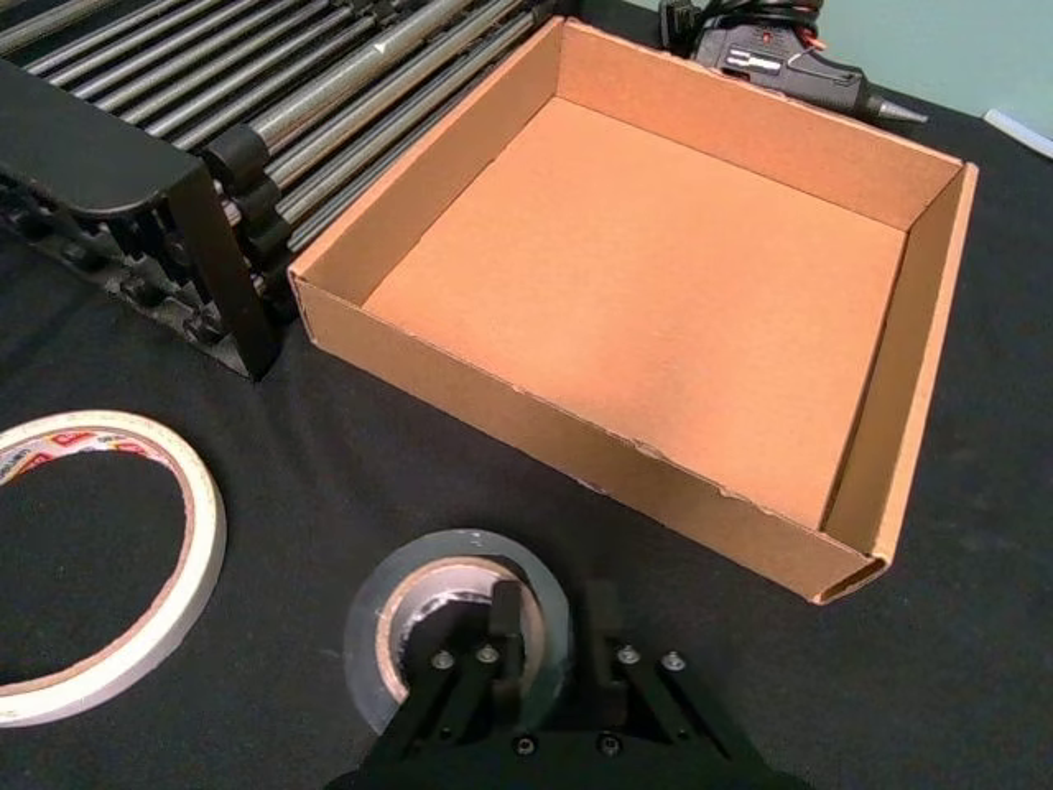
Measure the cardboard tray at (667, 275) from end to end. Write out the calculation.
Actual size ≈ 20.1 cm
Opposite edges: (421, 140), (928, 402)
Apparent size = √((928 − 421)² + (402 − 140)²) = 571 px
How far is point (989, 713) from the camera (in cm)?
19.0
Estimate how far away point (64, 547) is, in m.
0.197
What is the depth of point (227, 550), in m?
0.200
